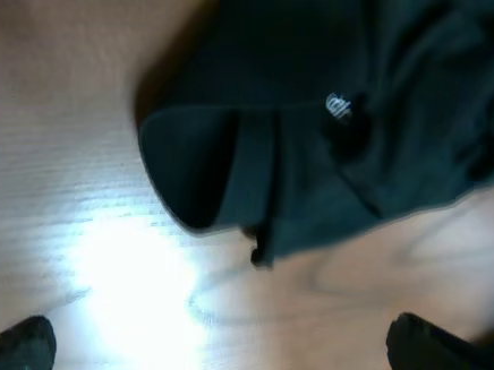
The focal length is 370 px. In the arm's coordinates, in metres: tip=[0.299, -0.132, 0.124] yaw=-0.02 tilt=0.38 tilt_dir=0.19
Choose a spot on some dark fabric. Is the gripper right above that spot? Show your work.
Dark fabric: at (454, 71)
Spot straight below the gripper: (135, 182)
Offset right in the image ≈ 0.223 m
Offset up in the image ≈ 0.059 m
Image right, in the arm's axes = (cos(yaw), sin(yaw)) = (cos(-0.02), sin(-0.02)) = (1.000, -0.020)
Image up, in the arm's axes = (-sin(yaw), cos(yaw)) = (0.020, 1.000)
Move = offset right · image right + offset up · image up = 0.223 · (1.000, -0.020) + 0.059 · (0.020, 1.000) = (0.224, 0.055) m
Target = tip + move = (0.299, -0.132) + (0.224, 0.055) = (0.523, -0.077) m
Length of the move = √(0.224² + 0.055²) = 0.231 m
Lined up (within 0.02 m)? 0.231 ≥ 0.02, so no
